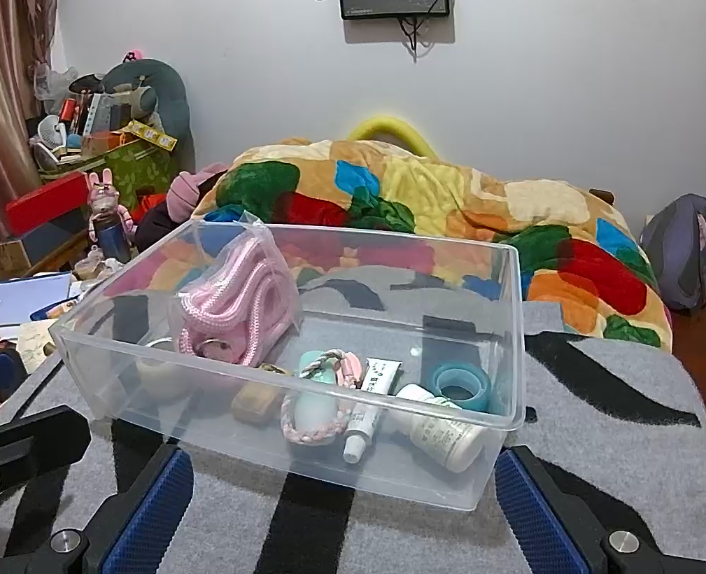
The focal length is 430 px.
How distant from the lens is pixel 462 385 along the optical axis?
252mm

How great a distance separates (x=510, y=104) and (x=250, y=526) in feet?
5.551

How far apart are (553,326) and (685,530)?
13.95 inches

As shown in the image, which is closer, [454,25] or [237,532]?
[237,532]

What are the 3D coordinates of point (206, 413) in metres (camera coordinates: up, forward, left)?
(-0.063, 0.204, 0.075)

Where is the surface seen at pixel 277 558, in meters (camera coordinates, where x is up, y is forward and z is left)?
(-0.124, 0.169, 0.035)

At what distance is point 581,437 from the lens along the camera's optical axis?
0.718 ft

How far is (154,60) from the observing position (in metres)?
1.596

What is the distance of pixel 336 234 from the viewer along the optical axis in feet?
1.003

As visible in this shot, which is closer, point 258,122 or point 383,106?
point 383,106

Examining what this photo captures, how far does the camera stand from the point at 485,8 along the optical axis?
1.315 metres

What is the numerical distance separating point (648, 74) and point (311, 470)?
6.044 ft

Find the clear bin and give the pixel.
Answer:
(514, 365)

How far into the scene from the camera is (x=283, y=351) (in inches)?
11.95

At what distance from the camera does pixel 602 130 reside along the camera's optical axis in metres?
1.436

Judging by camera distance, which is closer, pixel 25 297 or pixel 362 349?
pixel 362 349

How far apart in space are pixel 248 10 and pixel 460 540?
1.895 meters

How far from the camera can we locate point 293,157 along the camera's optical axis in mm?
829
